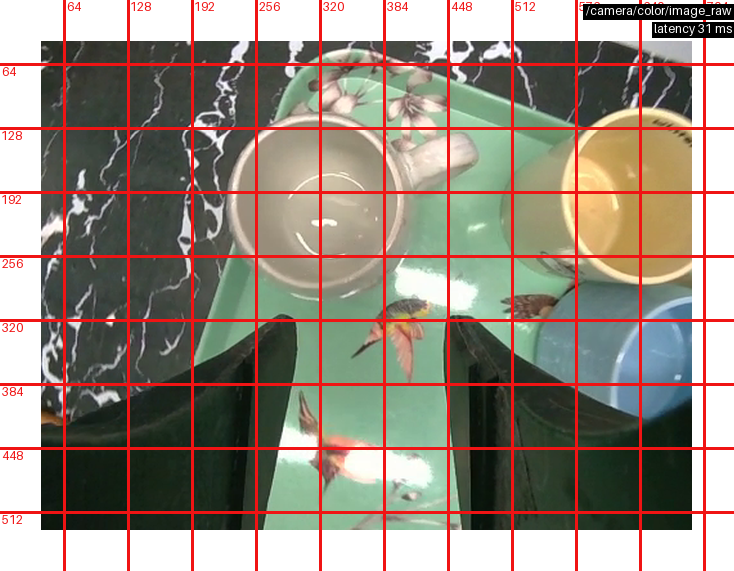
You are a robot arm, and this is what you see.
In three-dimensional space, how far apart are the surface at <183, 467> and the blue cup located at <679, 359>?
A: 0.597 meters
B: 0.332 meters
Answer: B
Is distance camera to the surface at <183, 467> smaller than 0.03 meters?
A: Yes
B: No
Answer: B
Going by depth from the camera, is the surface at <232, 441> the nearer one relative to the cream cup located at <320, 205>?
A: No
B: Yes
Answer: B
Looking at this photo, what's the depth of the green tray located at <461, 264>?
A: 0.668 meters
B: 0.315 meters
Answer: B
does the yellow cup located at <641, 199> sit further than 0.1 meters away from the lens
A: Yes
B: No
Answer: A
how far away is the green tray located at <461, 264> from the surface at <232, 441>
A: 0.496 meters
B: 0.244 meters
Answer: B
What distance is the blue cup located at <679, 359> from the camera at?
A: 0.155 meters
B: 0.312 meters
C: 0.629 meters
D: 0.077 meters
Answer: B
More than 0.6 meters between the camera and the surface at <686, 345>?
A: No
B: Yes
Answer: A
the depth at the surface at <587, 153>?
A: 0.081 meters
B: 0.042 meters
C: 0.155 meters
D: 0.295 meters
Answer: D
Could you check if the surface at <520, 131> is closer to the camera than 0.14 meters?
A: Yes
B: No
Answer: B
